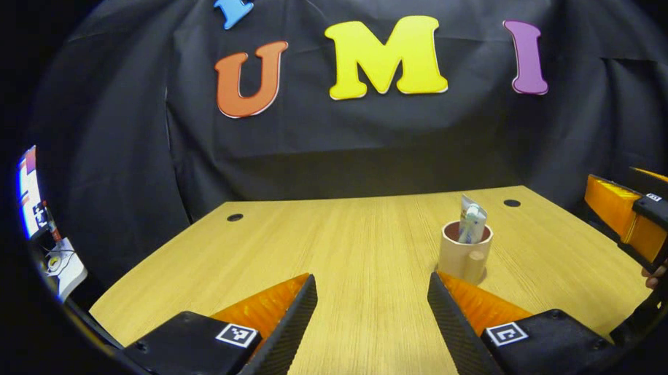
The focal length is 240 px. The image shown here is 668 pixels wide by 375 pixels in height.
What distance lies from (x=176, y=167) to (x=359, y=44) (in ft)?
2.035

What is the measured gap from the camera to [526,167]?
46.2 centimetres

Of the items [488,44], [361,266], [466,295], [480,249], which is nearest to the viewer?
[466,295]

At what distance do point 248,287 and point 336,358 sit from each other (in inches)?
6.61

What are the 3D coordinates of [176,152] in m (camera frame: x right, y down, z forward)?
(-0.467, -0.111, 0.563)

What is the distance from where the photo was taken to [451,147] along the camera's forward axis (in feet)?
1.605

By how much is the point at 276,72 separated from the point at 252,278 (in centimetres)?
49.1

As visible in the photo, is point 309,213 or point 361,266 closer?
point 361,266

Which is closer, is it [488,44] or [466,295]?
[466,295]

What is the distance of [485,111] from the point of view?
45.2 centimetres

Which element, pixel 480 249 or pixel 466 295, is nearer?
pixel 466 295

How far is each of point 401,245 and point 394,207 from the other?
153 mm

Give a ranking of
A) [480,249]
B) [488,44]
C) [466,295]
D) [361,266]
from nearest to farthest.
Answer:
1. [466,295]
2. [480,249]
3. [361,266]
4. [488,44]

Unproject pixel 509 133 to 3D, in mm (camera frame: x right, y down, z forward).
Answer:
(434, -158, 451)

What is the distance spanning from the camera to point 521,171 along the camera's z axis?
47.4cm

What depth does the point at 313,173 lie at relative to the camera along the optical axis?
1.818 ft

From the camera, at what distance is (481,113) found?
1.496 feet

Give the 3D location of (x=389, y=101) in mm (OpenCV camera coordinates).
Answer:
(118, -221, 481)

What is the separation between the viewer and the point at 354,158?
20.77 inches

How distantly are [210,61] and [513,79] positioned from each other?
2.623 feet

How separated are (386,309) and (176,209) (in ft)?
2.182

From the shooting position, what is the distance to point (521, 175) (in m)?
0.478

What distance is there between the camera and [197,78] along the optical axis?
500 mm
